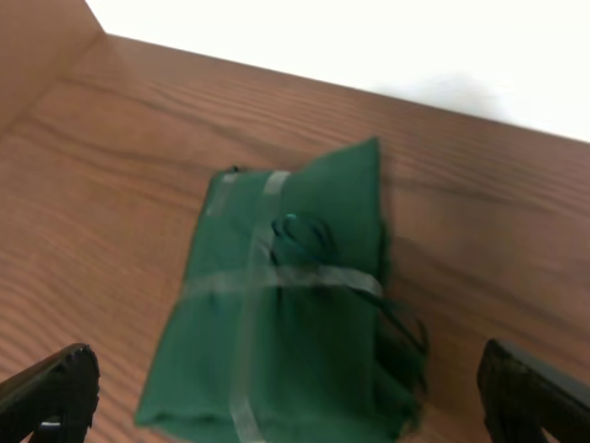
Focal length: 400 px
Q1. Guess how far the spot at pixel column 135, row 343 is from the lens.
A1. 264 mm

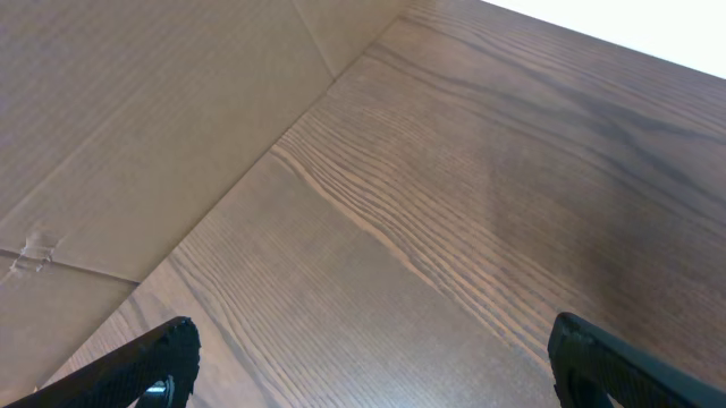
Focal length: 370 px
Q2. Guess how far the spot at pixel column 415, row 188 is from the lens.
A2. 415 mm

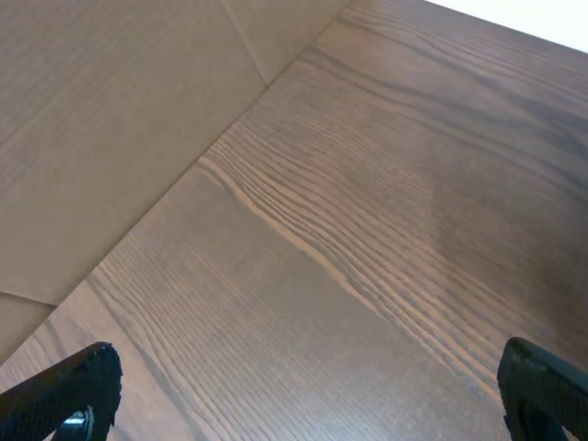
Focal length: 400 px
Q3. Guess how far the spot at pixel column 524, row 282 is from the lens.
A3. 336 mm

